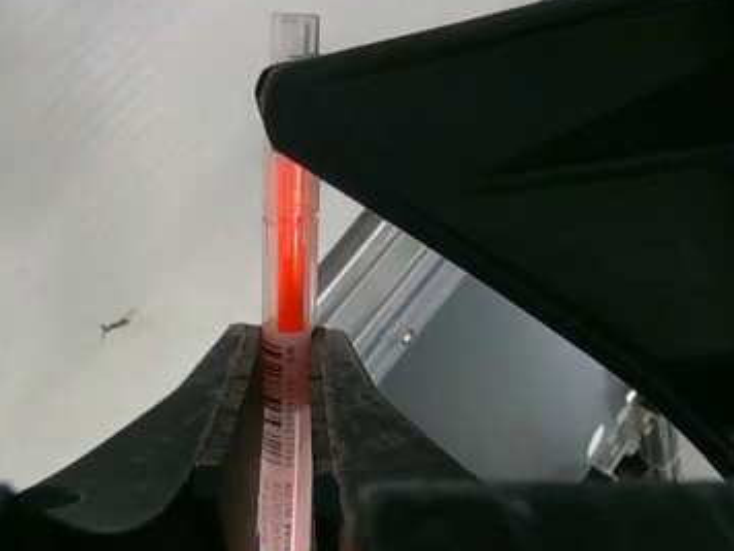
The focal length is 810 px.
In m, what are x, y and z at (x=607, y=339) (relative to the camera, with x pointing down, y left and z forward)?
(0.009, -0.034, 0.117)

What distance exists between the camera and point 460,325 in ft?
1.643

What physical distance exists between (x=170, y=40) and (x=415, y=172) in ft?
0.567

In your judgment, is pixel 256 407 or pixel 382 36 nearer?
pixel 256 407

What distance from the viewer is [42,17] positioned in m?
0.228

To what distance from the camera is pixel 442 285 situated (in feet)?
1.514

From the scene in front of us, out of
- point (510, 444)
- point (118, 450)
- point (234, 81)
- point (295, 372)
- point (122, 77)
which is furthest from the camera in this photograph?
point (510, 444)

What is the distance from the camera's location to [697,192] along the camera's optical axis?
11.3 centimetres

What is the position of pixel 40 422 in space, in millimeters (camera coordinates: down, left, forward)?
(54, 121, 292)

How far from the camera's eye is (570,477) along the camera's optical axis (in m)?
0.803

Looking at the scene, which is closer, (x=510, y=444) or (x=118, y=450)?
(x=118, y=450)

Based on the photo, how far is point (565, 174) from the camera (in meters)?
0.114

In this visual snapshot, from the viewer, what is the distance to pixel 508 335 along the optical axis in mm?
559

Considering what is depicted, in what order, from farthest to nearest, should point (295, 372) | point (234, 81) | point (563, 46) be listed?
point (234, 81)
point (295, 372)
point (563, 46)

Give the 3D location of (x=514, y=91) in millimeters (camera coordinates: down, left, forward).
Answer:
(-26, -21, 114)

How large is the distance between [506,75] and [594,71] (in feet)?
0.039

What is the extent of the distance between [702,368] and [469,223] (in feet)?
0.128

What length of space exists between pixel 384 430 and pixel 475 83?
5.2 centimetres

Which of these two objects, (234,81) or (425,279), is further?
(425,279)

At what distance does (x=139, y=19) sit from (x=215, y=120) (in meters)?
0.051

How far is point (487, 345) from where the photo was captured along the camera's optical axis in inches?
21.30

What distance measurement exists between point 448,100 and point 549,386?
0.568 m

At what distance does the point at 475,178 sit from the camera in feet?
0.390
